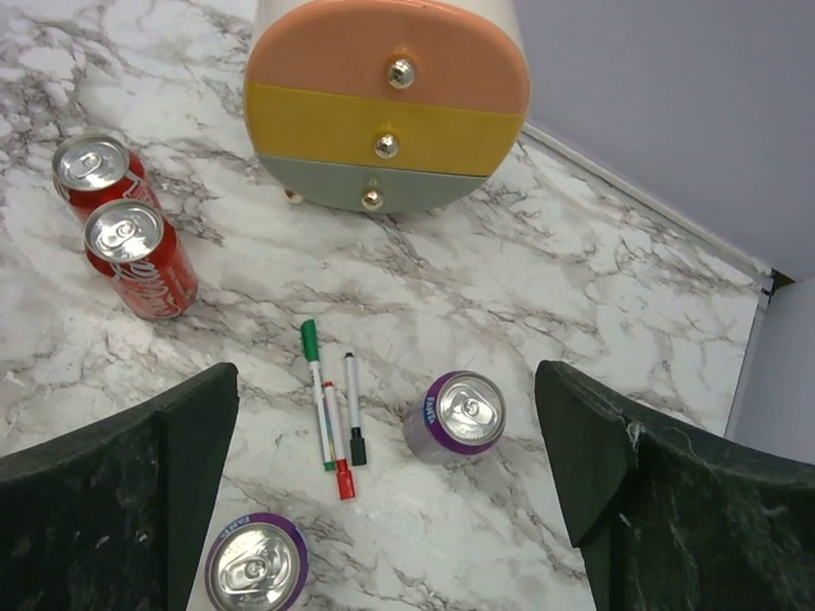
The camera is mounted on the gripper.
Find the distance between the purple soda can located at (x=259, y=554) and the camera.

Roughly 12.3 inches

Compared to 1 inch, is the purple aluminium Fanta can located at (x=460, y=419) wider?

Yes

How far away does the purple aluminium Fanta can located at (x=460, y=419) sit from the point where this was shot?

Roughly 14.5 inches

How far apart, point to point, are the purple aluminium Fanta can located at (x=460, y=419) and the purple soda can located at (x=259, y=554)?

Roughly 6.3 inches

